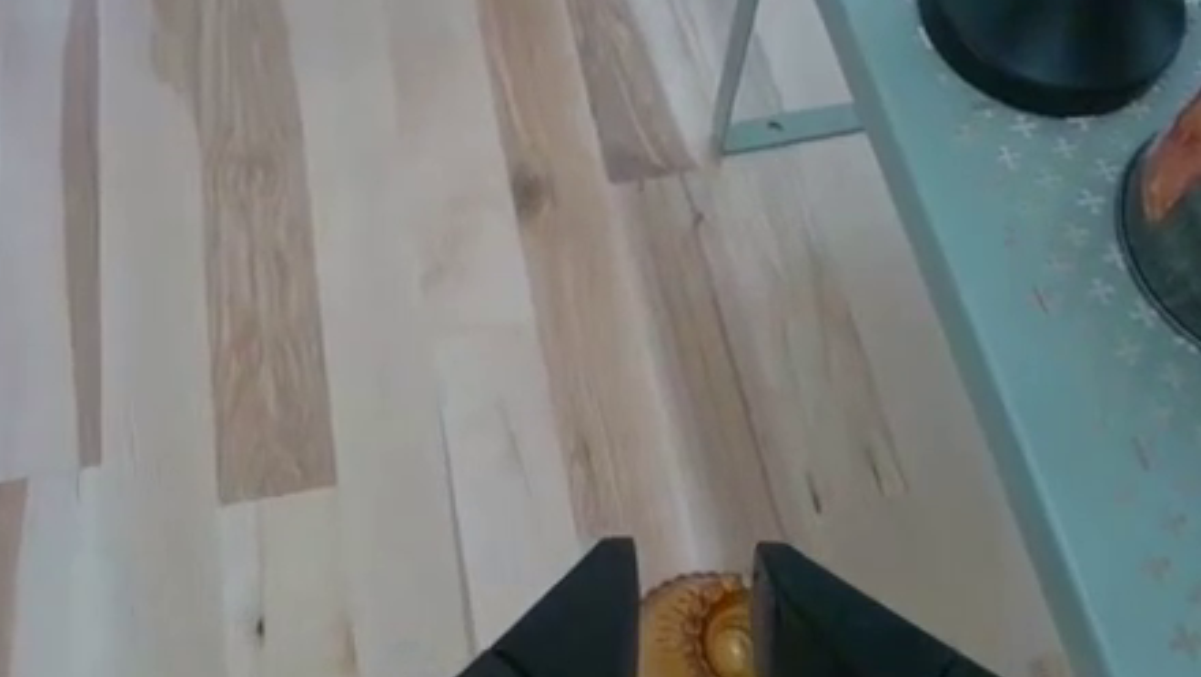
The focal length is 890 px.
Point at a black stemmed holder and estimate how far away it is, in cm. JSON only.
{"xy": [1052, 1], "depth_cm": 21.6}
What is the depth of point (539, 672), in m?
0.071
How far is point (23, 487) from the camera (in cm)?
34.0
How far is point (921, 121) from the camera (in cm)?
22.2
